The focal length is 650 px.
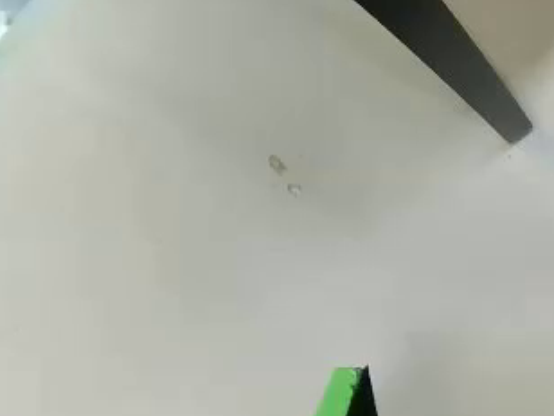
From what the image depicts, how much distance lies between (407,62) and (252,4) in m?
0.070

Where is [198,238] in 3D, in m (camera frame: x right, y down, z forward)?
(-0.030, 0.012, 0.249)

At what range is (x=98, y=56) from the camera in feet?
0.917

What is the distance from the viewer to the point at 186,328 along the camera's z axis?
245 millimetres

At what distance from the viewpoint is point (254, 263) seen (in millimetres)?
240

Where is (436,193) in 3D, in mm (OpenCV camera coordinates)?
(55, -5, 221)

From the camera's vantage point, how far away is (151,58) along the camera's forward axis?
26.9 centimetres

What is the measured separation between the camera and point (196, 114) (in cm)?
25.7

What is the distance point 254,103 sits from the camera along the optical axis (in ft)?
0.817

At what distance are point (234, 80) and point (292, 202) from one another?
5.6 centimetres

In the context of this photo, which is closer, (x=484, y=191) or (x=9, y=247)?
(x=484, y=191)

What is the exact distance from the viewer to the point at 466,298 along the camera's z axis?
213 millimetres

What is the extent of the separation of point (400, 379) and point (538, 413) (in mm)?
49

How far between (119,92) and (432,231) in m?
0.145

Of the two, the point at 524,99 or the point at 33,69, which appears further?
the point at 33,69

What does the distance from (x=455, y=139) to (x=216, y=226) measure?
95 mm

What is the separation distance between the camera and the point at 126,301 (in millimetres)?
256

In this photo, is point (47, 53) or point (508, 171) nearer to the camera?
point (508, 171)

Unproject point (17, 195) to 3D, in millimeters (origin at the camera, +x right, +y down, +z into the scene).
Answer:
(-120, -6, 284)

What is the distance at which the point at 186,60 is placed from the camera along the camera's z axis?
263 millimetres

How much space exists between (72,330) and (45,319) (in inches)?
0.62
